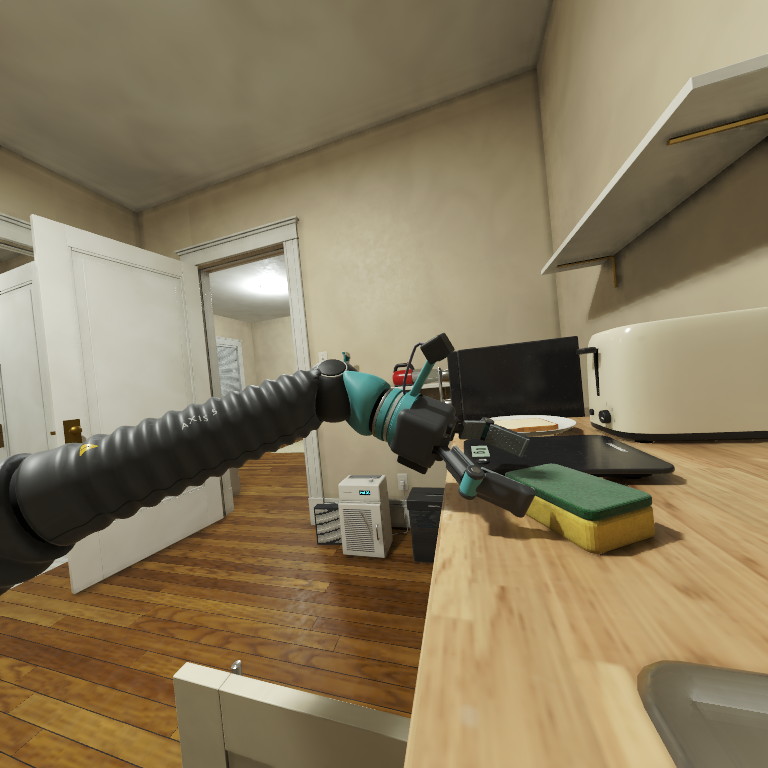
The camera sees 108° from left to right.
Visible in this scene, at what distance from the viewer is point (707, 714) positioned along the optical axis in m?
0.103

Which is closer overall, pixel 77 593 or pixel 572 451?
pixel 572 451

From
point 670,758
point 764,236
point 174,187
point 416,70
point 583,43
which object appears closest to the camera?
point 670,758

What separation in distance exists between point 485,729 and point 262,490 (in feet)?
10.923

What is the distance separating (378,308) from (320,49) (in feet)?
4.413

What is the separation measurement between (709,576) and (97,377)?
2544mm

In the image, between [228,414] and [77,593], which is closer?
[228,414]

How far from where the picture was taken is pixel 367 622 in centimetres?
121.3

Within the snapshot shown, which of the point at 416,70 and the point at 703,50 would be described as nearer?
the point at 703,50

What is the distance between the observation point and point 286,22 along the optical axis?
1.322 meters

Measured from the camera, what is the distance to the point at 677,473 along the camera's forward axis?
317 millimetres

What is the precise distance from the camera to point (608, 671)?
12.3 cm

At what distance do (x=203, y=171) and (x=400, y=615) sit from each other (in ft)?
10.468

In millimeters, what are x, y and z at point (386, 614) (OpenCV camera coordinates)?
(11, 1038, 1245)

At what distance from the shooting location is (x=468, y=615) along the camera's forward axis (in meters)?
0.158

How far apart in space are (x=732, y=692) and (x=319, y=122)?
8.536 ft

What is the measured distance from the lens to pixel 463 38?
4.770 feet

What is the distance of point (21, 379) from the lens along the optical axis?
214.1cm

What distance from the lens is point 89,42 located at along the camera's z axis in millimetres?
1325

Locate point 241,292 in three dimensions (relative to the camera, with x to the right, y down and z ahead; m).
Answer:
(-2.452, -1.574, 4.756)

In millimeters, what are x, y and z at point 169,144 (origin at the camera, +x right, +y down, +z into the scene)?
(-1467, -1638, 1891)

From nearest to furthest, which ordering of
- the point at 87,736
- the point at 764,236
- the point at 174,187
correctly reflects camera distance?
1. the point at 764,236
2. the point at 87,736
3. the point at 174,187

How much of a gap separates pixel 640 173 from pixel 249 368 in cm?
720.1
